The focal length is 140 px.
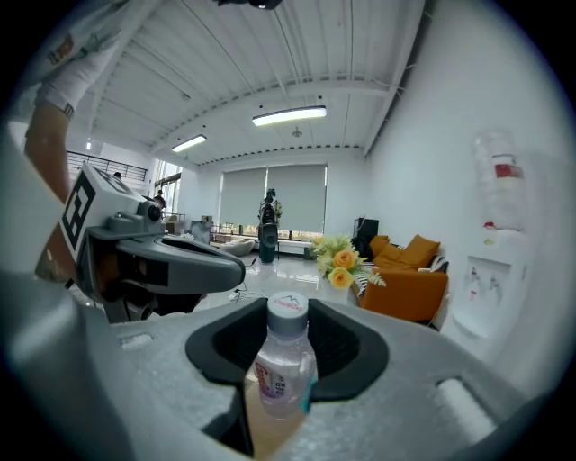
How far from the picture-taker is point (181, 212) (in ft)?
15.643

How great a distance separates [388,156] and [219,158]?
187.93 inches

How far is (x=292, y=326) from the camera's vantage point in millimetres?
91

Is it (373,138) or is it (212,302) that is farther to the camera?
(373,138)

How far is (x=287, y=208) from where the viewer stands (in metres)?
3.907

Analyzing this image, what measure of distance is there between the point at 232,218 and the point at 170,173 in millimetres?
4067

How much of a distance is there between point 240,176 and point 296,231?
2.574m

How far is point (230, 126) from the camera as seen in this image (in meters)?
2.475

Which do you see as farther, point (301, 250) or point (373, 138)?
point (301, 250)

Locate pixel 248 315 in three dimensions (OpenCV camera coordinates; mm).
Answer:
(-26, 55, 78)

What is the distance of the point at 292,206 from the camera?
386.2 cm

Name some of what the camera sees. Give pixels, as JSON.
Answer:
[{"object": "small clear plastic bottle", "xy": [286, 366]}]

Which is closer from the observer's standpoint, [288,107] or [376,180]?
[288,107]

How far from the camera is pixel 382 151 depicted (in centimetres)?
216.8

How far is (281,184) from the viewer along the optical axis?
12.851 ft

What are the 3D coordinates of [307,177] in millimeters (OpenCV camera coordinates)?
(533, -1512, 3707)

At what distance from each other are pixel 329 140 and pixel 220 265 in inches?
152.03

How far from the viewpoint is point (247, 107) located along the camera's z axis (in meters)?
1.926
